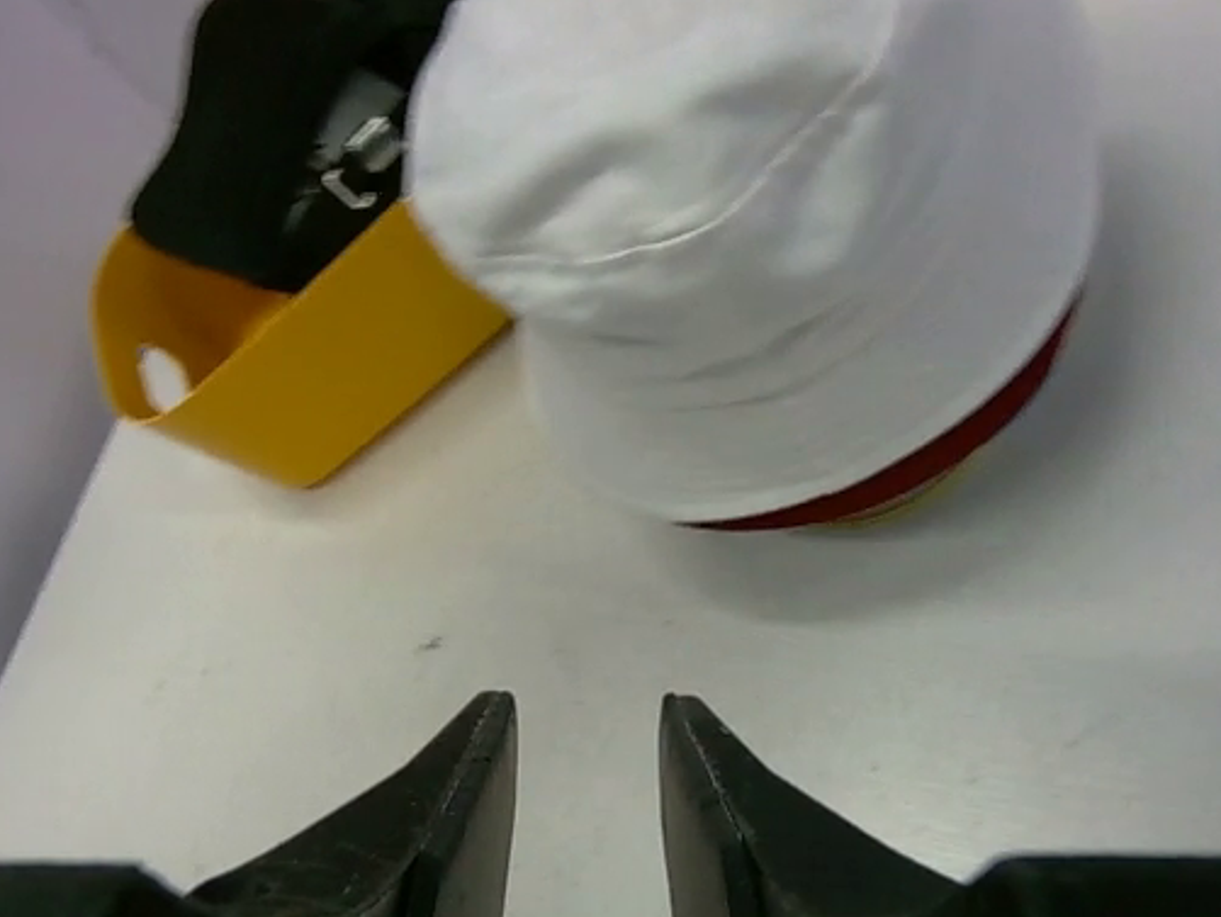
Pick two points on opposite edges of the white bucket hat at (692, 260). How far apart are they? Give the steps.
Real span ≈ 20.3 cm
Edge pixels: (448, 260), (1088, 260)
Apparent span = 1088 - 448 = 640 px
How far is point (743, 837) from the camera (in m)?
0.087
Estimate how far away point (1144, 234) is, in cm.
40.4
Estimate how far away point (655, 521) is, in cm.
47.1
